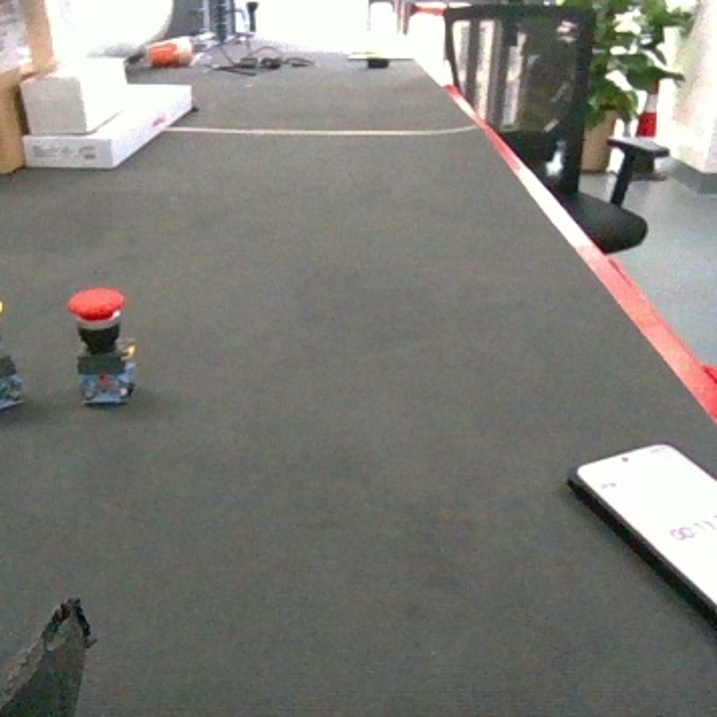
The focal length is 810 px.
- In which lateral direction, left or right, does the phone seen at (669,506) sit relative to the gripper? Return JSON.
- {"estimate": "right"}
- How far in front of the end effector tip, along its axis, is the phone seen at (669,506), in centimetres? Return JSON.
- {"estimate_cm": 31.5}
